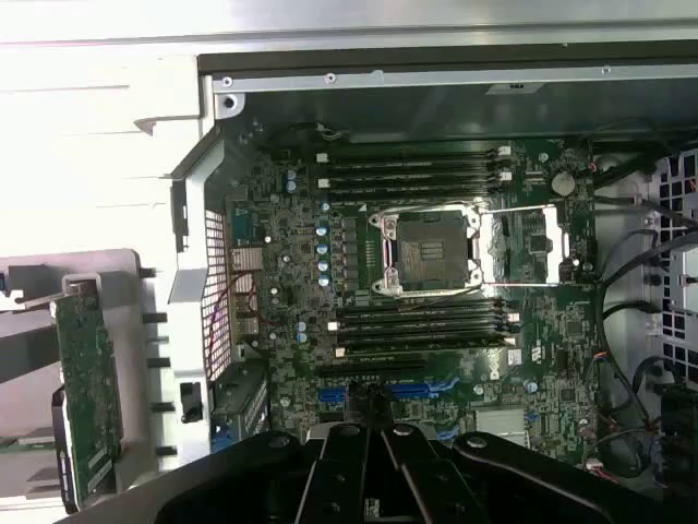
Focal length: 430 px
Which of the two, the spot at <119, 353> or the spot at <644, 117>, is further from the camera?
The spot at <119, 353>.
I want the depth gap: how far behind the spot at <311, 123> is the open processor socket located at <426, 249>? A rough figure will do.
Roughly 67 mm.
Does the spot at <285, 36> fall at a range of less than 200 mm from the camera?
No.
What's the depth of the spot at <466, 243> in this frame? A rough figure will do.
Roughly 359 mm.
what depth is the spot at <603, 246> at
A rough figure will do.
Roughly 369 mm.
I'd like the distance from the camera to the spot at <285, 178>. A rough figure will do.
Roughly 355 mm.
